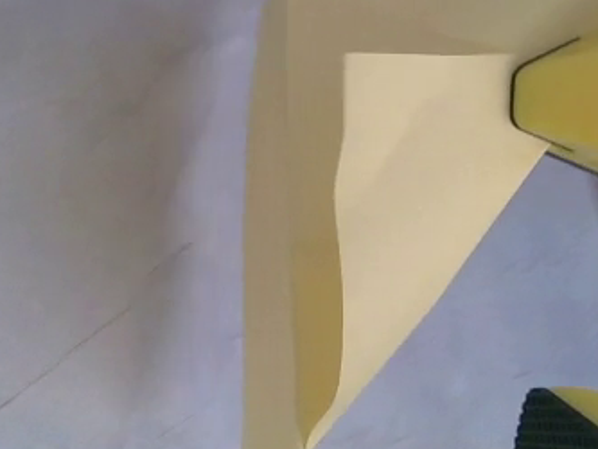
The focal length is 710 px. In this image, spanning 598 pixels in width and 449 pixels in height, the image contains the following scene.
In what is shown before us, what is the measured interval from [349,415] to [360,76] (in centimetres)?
24.0

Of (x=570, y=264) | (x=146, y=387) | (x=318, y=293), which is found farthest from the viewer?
(x=570, y=264)

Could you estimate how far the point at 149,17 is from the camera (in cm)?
29.6

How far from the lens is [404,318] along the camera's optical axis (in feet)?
0.56

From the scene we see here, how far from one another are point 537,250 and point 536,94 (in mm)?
396

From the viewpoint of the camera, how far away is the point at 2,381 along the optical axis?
0.737ft

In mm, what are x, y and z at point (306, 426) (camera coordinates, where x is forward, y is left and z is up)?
(164, -1, -45)

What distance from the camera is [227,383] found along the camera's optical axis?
299mm

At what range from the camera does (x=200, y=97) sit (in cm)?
31.1

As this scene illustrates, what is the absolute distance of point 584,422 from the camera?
0.08 m

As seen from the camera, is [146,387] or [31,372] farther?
[146,387]

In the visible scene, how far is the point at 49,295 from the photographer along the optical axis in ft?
0.79

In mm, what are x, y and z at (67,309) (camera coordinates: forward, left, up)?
(246, 82, -30)

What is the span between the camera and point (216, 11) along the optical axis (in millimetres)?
328

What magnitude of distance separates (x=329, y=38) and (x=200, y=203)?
156 millimetres

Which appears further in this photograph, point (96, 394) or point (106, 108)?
point (106, 108)

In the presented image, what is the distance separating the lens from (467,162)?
17.4cm

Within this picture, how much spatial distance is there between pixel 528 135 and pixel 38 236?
0.16 meters

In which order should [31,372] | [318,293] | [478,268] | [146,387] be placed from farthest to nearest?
[478,268]
[146,387]
[31,372]
[318,293]

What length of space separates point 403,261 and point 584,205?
20.63 inches

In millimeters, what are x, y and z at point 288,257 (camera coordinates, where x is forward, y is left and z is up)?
(160, 3, -7)

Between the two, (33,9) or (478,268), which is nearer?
(33,9)

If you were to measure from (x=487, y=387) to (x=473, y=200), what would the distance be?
12.25 inches
